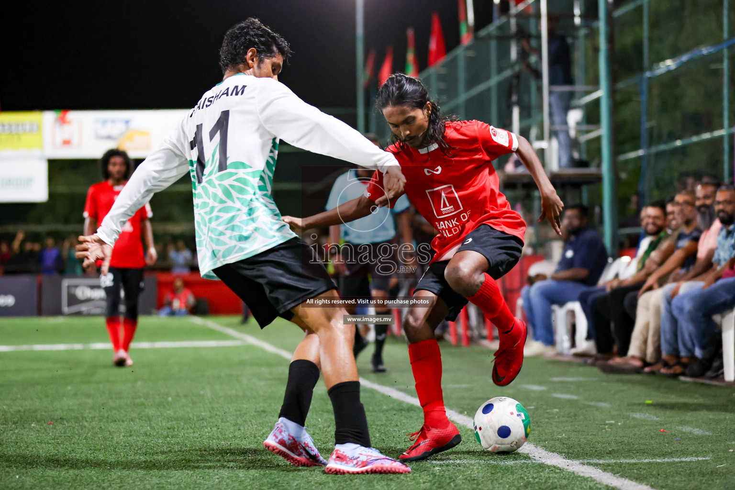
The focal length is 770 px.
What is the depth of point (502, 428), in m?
3.730
